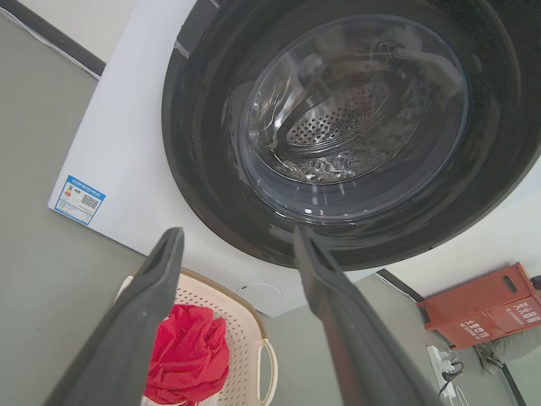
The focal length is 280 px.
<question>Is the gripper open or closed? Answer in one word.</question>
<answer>Open</answer>
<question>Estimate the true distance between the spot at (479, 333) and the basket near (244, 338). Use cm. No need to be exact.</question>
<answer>Approx. 146 cm.</answer>
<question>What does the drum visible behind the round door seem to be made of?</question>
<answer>It seems to be made of perforated metal.</answer>
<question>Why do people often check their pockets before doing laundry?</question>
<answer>To remove forgotten items like tissues or coins</answer>
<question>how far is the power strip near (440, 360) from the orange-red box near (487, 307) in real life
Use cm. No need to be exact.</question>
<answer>Approx. 33 cm.</answer>
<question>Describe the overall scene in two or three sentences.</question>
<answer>A white front-loading washing machine with a dark, round door stands on a gray floor. In front of it is a light-colored basket holding a bright red cloth, and an orange-red box sits off to the right. Two dark gripper fingers reach into the view from below.</answer>
